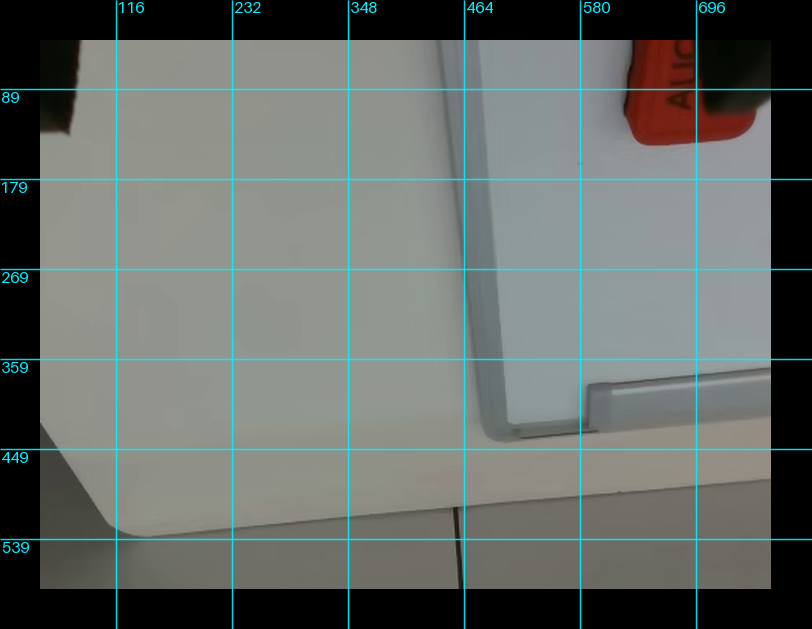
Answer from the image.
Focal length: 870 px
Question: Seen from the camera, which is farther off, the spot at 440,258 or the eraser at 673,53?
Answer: The spot at 440,258 is the more distant one.

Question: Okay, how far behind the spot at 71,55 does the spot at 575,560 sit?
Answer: It's 20.7 inches farther away.

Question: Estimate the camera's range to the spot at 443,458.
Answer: 25.3 inches or so.

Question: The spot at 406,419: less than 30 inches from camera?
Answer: yes

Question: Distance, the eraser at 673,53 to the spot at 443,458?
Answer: Around 13.8 inches.

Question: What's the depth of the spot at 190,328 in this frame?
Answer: About 21.0 inches.

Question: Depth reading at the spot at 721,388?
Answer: Approximately 23.2 inches.

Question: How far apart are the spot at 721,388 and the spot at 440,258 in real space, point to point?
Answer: ~8.9 inches

